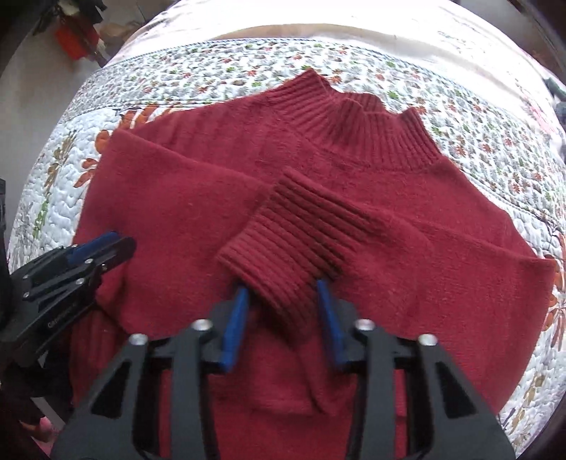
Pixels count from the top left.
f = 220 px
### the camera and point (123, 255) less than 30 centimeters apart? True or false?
True

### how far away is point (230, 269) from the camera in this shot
~0.121 meters

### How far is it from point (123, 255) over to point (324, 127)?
~0.191 meters

